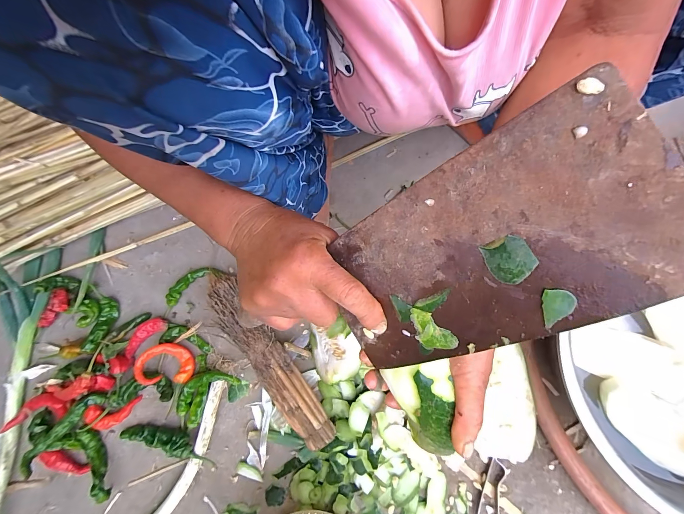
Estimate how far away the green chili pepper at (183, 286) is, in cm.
43.6
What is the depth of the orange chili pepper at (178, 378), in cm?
40.1
